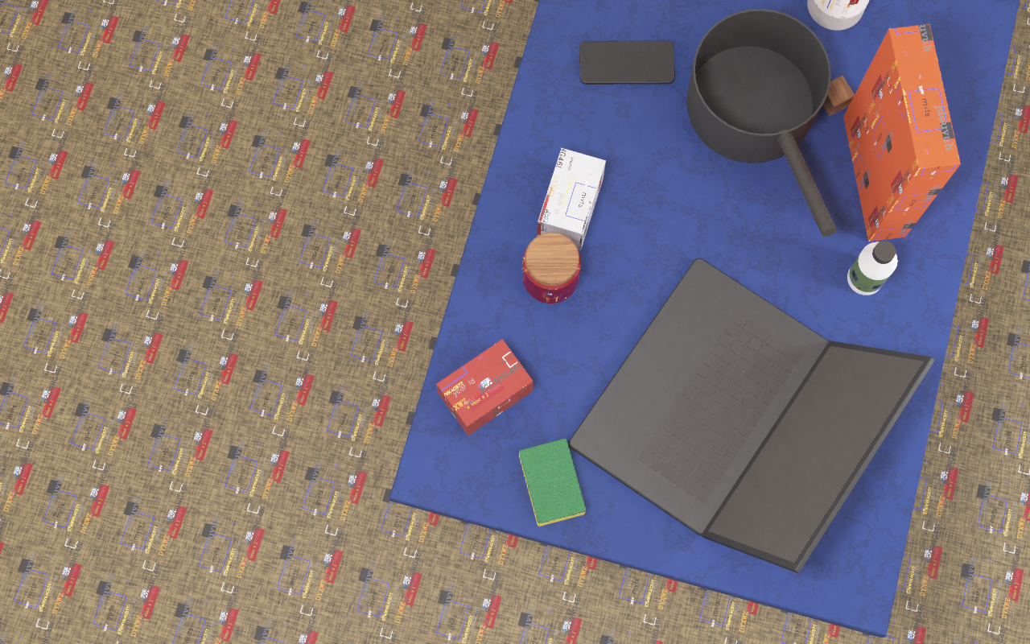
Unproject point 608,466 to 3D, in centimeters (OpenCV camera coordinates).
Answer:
(13.3, 20.5, 218.8)

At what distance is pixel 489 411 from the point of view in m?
2.159

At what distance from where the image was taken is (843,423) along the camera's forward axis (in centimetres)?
209.4

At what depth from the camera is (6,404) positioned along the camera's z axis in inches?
114.14

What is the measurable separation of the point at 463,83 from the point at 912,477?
1305mm

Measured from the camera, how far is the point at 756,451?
7.197 ft

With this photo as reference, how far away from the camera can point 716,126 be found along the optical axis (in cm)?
224.4

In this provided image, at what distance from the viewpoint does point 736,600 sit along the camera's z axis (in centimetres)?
280.2

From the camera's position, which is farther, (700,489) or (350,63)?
(350,63)

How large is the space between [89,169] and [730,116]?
1.347 metres

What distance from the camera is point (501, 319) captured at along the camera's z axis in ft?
7.408

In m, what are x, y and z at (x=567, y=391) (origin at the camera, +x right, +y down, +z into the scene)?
(0.076, 0.101, 2.229)

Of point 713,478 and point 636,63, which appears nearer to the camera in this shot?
point 713,478

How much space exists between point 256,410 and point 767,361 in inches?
42.73

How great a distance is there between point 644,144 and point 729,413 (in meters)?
0.432

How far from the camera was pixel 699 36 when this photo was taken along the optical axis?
7.807ft
